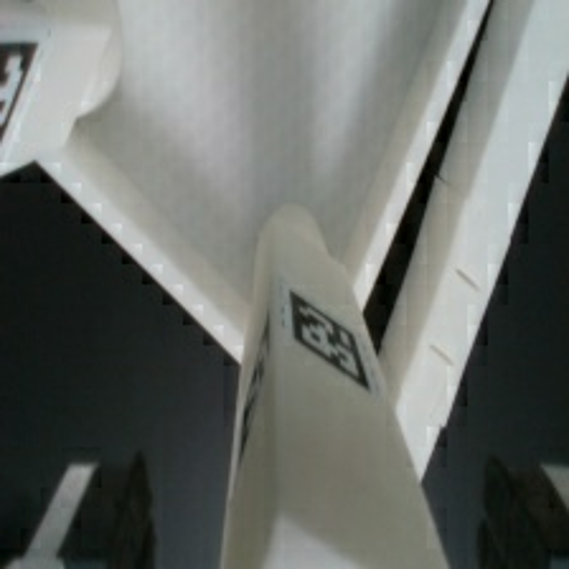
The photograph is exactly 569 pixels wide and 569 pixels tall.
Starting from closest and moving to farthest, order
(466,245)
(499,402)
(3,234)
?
(466,245) < (3,234) < (499,402)

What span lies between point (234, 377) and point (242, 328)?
0.029 metres

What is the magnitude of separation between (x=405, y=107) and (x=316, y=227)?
0.161ft

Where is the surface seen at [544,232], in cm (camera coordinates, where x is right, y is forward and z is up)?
(12.4, 19.5, 1.3)

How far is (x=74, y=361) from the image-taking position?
0.639ft

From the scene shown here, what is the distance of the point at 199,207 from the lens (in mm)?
183

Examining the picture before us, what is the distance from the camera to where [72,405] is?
198 mm

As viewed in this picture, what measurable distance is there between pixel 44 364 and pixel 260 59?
132mm

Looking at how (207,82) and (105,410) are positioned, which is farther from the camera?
(105,410)

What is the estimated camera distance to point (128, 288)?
0.623 feet

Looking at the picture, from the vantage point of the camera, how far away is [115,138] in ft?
0.578

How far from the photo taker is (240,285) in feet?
0.624

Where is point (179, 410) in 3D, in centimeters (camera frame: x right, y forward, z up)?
(-5.5, 20.2, -3.7)

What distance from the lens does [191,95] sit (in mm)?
175

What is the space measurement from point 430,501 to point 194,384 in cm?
13.1

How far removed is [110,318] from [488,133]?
0.172m

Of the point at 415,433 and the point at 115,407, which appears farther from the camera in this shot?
the point at 115,407

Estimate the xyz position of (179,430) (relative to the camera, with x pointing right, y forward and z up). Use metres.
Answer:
(-0.056, 0.204, -0.043)

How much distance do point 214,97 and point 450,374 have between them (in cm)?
12.2

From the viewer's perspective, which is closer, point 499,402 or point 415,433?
point 415,433

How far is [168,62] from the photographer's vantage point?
0.172 m

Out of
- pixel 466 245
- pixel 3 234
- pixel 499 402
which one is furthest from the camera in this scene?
pixel 499 402

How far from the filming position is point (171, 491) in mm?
209
